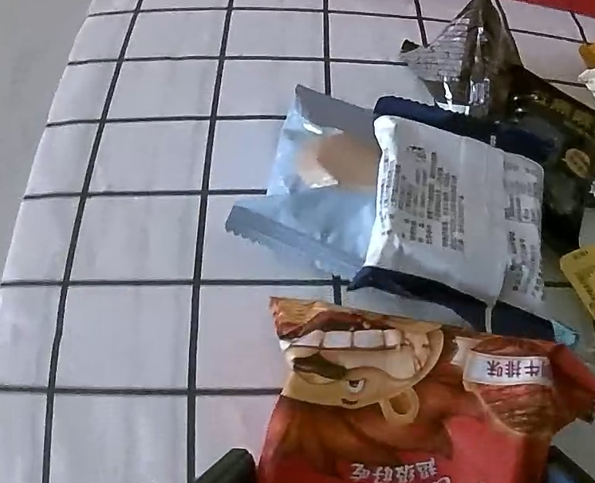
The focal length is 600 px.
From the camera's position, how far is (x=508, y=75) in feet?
0.741

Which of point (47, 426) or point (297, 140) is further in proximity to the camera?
point (297, 140)

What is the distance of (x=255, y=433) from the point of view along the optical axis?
0.173 metres

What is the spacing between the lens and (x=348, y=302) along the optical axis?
0.196 m

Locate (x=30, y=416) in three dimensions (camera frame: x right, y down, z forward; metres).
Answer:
(-0.087, 0.052, 0.173)

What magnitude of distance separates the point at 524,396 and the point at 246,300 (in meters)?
0.100

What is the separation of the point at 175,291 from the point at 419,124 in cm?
9.8

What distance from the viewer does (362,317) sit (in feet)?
0.477

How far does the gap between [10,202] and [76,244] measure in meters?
0.039

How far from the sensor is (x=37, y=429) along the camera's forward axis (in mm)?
170

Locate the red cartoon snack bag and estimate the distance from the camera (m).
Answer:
(400,472), 0.122 m

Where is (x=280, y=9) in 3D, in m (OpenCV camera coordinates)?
(-0.011, -0.114, 0.281)

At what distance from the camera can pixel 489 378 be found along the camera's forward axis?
130mm

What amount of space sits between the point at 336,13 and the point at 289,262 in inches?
5.66

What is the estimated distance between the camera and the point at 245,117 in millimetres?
241

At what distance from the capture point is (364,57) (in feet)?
0.865

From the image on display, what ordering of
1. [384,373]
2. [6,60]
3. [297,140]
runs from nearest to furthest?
[384,373]
[297,140]
[6,60]
